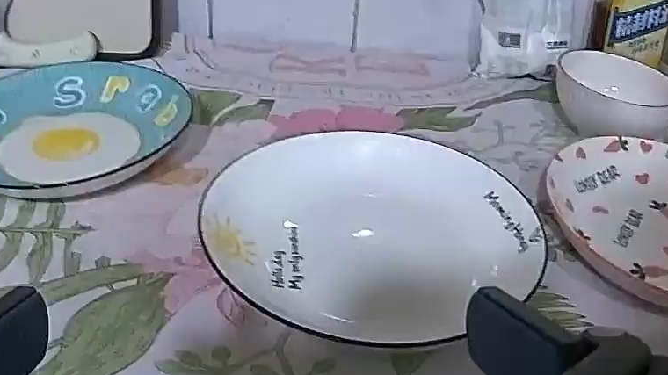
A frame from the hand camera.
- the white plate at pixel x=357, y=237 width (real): 7.8 inches
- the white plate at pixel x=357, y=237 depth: 15.6 inches
